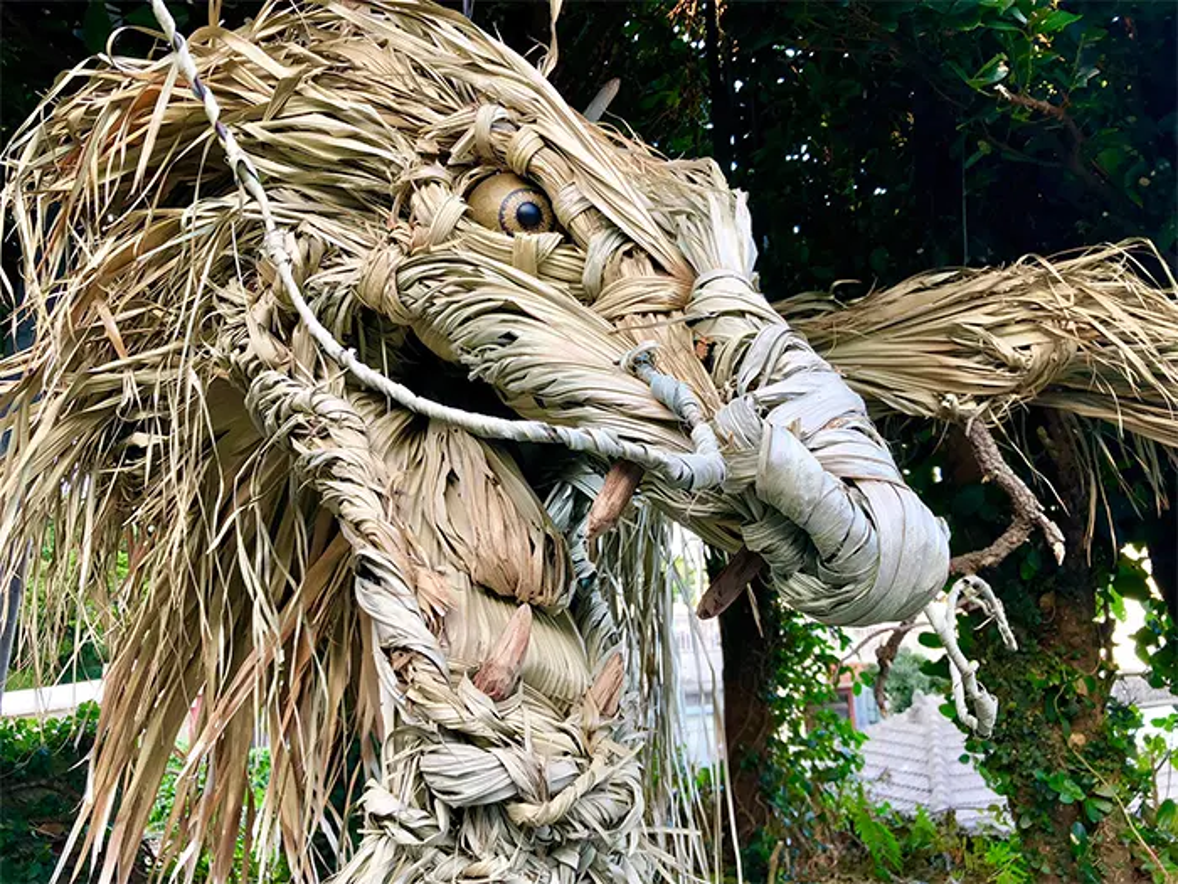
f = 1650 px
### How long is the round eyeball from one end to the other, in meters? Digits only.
0.09

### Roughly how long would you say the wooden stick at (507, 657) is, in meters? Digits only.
0.09

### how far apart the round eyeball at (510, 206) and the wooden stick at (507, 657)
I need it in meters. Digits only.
0.47

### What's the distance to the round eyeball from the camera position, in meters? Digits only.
1.70

